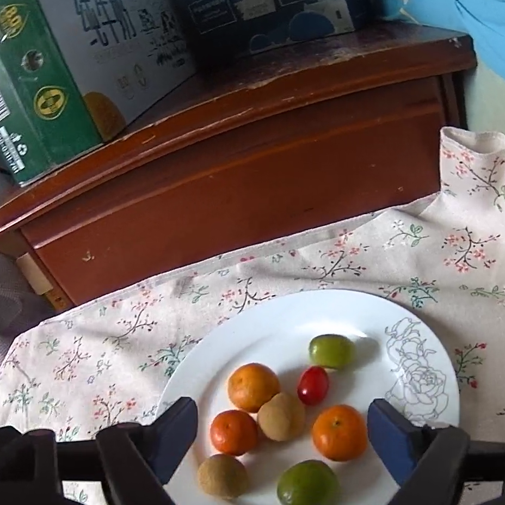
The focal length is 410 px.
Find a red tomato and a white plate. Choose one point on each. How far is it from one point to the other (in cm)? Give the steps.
Red tomato: pixel (314, 384), depth ≈ 25.0 cm
White plate: pixel (417, 380), depth ≈ 23.8 cm
Gap across the image ≈ 6.4 cm
Depth gap = 25.0 - 23.8 = 1.2 cm
Distance = sqrt(gap across the image^2 + depth gap^2) = sqrt(6.4^2 + 1.2^2) = 6.5 cm
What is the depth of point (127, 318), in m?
0.397
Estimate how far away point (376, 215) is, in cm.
36.5
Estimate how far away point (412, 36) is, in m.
0.279
